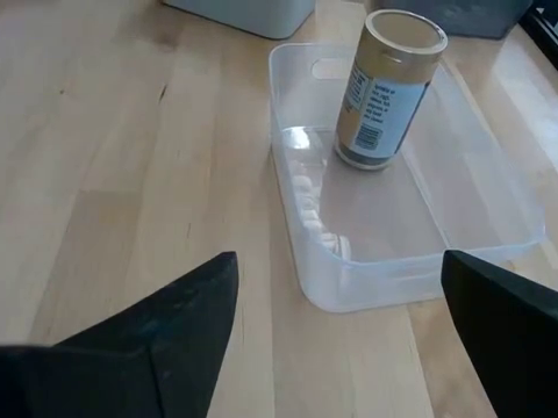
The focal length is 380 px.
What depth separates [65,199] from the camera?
11.28 inches

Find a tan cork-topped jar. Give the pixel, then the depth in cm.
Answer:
(388,86), 25.4 cm

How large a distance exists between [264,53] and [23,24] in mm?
256

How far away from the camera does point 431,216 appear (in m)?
0.304

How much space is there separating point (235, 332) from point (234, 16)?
35.9cm

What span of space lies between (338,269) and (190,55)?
1.060 feet

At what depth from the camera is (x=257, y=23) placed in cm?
43.1

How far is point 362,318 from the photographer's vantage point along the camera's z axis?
0.814 ft

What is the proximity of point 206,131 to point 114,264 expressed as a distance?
14.2 cm

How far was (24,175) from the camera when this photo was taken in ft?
0.973

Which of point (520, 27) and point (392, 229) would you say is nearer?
point (392, 229)

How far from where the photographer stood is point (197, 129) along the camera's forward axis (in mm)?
343

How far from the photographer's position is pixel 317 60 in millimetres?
310

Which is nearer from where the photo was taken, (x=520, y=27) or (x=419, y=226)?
(x=419, y=226)

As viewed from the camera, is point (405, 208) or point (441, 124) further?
point (441, 124)

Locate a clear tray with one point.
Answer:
(478, 221)

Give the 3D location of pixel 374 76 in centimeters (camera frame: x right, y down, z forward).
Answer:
(6.6, -9.1, 25.4)

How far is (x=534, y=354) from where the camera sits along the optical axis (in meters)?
0.069

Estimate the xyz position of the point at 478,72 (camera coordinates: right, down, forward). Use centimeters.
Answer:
(24.7, -16.9, 44.8)
